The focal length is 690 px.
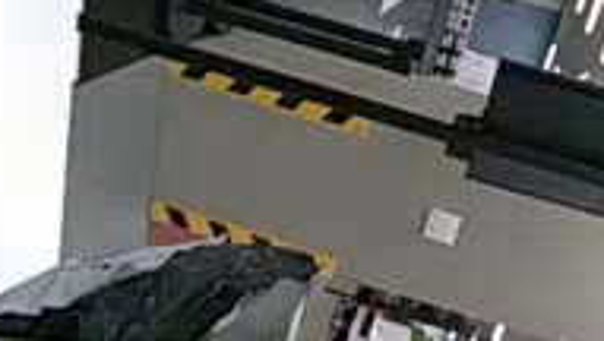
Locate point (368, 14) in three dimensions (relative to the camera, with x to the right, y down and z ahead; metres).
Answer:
(0.558, -1.293, 5.626)

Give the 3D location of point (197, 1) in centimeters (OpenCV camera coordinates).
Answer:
(-36.0, -60.6, 254.0)

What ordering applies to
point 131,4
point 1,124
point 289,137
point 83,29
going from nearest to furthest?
point 1,124 → point 83,29 → point 131,4 → point 289,137

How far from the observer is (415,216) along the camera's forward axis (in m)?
2.512

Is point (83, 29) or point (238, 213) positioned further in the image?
point (238, 213)

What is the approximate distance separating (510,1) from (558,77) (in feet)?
31.026

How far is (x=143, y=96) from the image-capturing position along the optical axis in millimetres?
2473

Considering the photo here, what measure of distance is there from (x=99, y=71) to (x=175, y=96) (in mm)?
490

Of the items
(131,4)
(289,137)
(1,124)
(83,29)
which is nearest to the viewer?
(1,124)

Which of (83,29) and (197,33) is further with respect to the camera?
(197,33)

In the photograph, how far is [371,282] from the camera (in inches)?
105.01

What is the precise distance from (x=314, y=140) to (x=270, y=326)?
3.494m

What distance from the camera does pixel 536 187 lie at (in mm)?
1691

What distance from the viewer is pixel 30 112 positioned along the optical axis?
63.0 cm

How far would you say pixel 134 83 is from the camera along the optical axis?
238.5cm

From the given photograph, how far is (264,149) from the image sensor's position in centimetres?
260.4

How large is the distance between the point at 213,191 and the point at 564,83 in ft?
4.924

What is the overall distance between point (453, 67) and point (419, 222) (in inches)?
351.40

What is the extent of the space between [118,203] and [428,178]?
3.580 feet

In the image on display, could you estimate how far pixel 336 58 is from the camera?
269.3 centimetres

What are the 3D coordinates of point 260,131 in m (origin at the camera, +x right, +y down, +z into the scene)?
(-0.140, -0.146, 2.581)

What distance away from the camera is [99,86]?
2186 mm
